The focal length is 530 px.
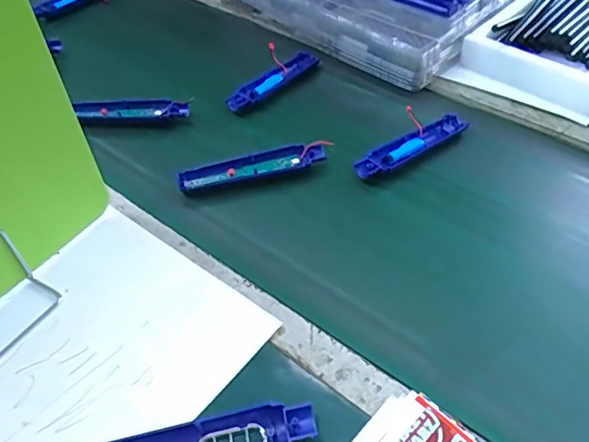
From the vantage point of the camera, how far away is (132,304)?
499 millimetres

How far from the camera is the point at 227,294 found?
0.501 metres

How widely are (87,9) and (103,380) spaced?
76.8 cm

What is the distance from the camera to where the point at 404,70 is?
72.2 cm

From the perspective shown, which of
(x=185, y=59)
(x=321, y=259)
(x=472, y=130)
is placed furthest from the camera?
(x=185, y=59)

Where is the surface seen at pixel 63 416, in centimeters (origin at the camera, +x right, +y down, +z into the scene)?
(-18.4, 15.6, 43.1)

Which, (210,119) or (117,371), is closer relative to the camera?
(117,371)

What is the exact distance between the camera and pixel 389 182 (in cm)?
60.7

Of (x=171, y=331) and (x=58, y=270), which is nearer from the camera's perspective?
(x=171, y=331)

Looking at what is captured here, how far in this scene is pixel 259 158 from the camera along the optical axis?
0.623 meters

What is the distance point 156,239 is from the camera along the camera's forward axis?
551 millimetres

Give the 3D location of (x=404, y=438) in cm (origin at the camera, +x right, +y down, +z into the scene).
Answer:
(8.1, 16.1, 38.5)

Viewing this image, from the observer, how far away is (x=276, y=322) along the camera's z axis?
1.569 ft

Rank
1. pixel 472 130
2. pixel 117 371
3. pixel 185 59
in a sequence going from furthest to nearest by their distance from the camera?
pixel 185 59
pixel 472 130
pixel 117 371

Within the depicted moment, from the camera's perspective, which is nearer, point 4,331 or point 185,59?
point 4,331

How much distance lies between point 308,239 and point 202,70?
780mm

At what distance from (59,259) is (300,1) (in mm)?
523

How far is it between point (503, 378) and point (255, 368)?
0.243m

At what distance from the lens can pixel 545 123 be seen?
671mm

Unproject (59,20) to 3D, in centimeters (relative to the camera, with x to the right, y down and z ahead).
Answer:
(-40.8, -34.9, 94.2)

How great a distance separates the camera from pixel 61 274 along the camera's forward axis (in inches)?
20.73

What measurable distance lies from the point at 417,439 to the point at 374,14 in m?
0.658

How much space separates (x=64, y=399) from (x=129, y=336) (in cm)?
6.9
